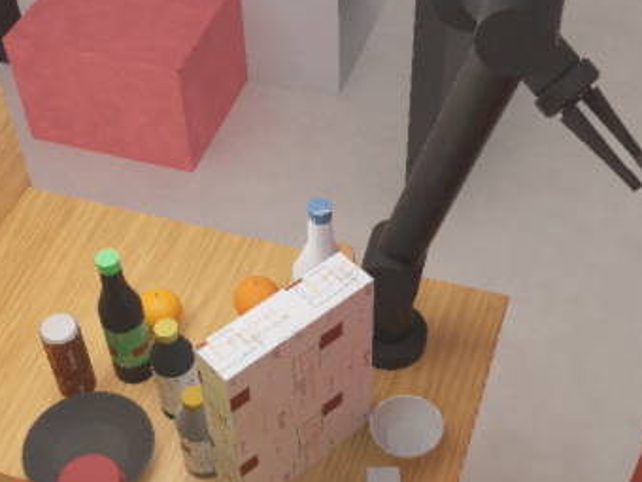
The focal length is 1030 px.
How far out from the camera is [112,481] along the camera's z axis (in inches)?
46.19

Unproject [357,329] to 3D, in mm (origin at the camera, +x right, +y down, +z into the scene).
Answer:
(44, 106, 1234)

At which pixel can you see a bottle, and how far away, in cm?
(123, 322), 135.6 cm

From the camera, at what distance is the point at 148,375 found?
1454 mm

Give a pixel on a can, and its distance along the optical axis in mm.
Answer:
[67,354], 1360 mm

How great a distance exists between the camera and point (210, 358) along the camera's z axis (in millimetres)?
1118

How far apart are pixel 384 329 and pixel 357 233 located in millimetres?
1403

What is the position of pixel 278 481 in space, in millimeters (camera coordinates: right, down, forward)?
(-55, 309, 1315)

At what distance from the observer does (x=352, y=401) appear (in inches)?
52.45

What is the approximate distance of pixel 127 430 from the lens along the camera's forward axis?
1392mm

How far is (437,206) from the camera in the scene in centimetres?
124.1

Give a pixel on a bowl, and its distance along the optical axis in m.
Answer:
(406,426), 1.391 m

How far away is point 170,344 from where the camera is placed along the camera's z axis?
1313 mm

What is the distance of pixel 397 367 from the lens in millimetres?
1454

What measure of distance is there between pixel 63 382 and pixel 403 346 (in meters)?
0.47

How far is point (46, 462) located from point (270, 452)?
32.2 cm

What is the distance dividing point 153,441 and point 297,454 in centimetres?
19.8
